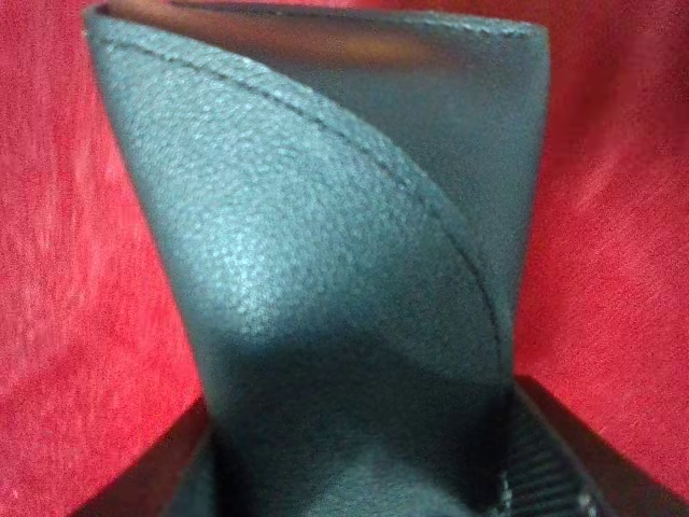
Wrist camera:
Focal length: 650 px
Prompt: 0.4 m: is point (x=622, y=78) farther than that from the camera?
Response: no

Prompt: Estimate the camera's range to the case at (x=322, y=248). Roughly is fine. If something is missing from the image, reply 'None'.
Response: 0.09 m

